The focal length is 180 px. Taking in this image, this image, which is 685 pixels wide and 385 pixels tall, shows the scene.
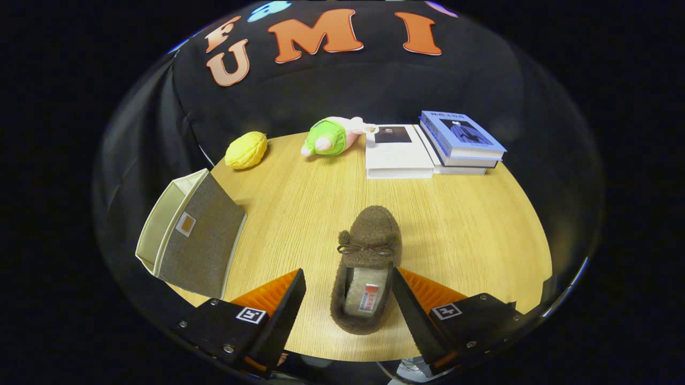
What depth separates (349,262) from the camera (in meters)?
0.209

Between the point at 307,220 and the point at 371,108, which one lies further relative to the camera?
the point at 371,108

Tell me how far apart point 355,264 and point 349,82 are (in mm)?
705

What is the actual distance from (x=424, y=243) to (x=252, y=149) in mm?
587

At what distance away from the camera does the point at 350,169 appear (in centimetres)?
45.7

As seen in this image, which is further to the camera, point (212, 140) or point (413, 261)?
point (212, 140)

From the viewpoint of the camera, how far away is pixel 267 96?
1.994ft

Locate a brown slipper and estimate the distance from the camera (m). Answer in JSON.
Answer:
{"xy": [369, 256], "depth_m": 0.210}

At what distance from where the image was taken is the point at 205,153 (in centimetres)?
84.7

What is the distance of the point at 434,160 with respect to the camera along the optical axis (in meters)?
0.380

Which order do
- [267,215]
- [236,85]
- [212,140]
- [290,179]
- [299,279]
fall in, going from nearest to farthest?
[299,279] < [267,215] < [290,179] < [236,85] < [212,140]

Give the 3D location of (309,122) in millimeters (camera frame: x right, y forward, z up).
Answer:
(-171, 713, 402)

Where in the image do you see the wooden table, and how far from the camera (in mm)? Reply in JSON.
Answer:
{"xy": [471, 235], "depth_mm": 266}

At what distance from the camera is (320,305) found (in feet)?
0.762

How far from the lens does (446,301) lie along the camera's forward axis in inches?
3.04

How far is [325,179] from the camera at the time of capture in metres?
0.445

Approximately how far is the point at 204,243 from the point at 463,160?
58.5cm

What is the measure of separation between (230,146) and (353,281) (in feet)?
2.025

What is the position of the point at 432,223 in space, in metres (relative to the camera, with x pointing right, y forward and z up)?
(0.161, 0.301, -0.053)
